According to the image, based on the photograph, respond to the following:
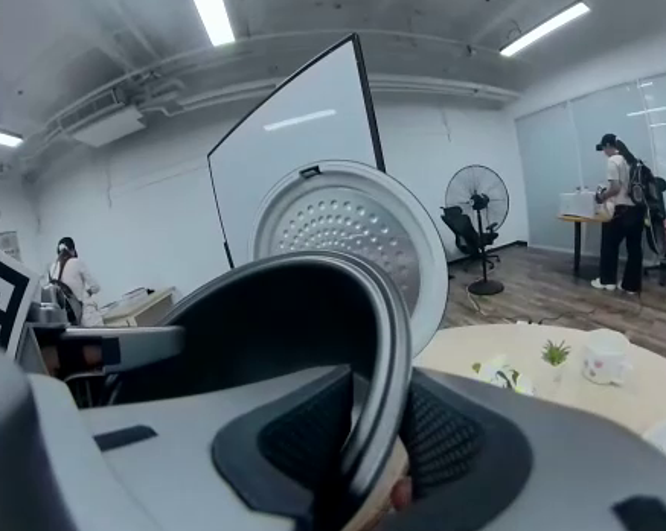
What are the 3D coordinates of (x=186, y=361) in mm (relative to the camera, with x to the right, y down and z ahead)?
(-121, 77, 170)

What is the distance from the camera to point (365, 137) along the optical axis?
1.967ft

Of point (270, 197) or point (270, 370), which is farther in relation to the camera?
point (270, 197)

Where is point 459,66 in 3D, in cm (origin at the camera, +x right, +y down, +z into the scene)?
(181.7, -312.4, 248.8)

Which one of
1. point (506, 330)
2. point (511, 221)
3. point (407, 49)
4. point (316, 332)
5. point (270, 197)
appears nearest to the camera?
point (316, 332)

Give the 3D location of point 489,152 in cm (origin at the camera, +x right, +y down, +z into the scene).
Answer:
(255.0, -190.4, 300.9)

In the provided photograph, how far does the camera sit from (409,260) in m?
0.230

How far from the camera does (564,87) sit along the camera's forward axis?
1682 mm

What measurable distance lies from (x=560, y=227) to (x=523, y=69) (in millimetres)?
2744

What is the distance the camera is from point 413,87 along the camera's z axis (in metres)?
2.453

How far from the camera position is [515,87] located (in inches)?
99.44

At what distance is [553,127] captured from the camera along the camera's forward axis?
2113 mm

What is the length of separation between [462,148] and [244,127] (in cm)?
337.8

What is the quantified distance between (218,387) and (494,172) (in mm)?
2651

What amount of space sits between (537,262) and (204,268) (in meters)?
4.577

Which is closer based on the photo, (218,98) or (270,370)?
(270,370)

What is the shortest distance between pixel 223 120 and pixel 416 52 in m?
2.870

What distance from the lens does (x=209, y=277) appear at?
9.556ft

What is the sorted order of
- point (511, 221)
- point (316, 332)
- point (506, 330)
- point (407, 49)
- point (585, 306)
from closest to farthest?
1. point (316, 332)
2. point (506, 330)
3. point (585, 306)
4. point (407, 49)
5. point (511, 221)

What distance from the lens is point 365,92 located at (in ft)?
1.826

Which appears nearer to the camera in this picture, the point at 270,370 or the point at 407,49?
the point at 270,370

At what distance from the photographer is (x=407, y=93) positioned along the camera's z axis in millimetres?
2801

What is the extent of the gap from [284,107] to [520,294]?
2617mm
